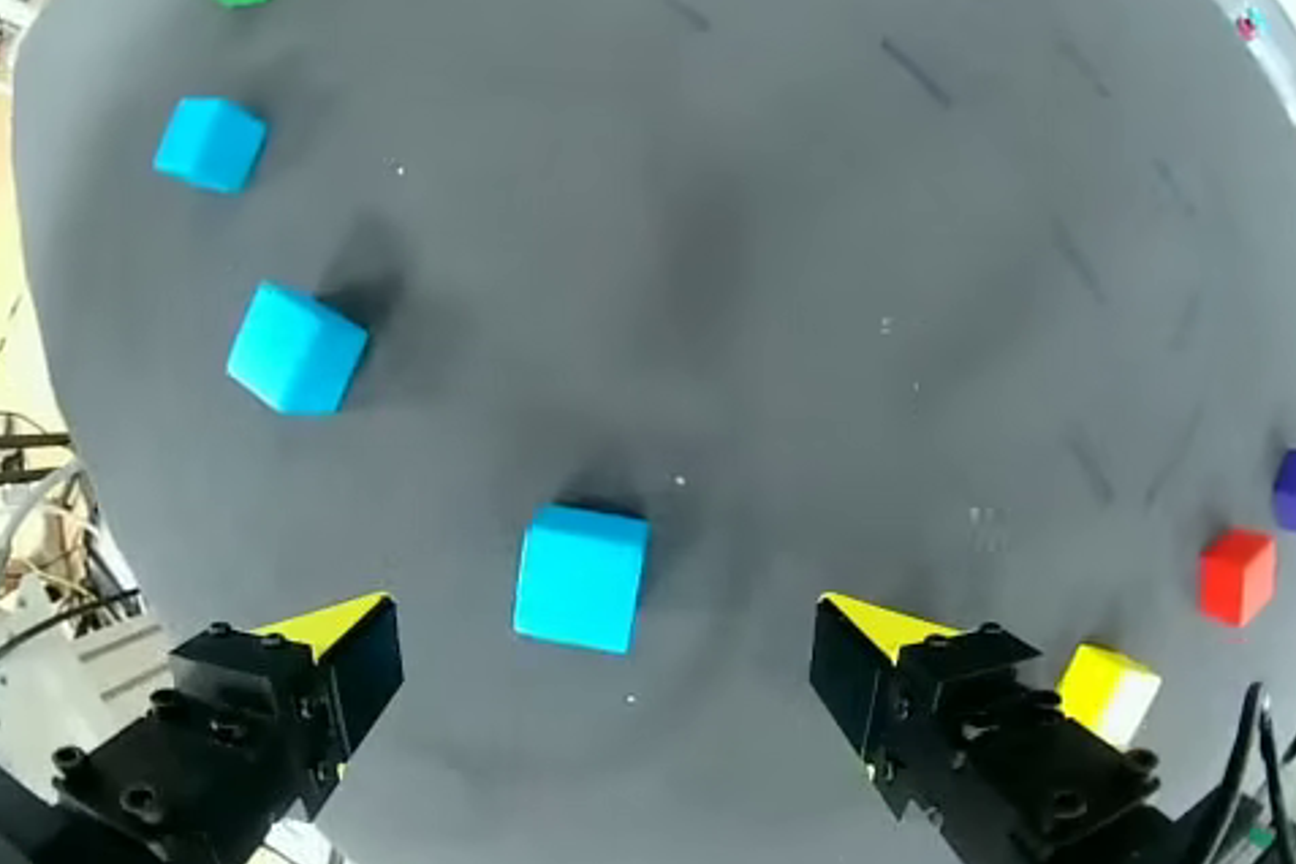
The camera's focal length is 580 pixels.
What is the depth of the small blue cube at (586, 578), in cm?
14.4
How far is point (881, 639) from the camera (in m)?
0.079
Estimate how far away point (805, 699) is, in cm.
15.7
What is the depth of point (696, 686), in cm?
16.1
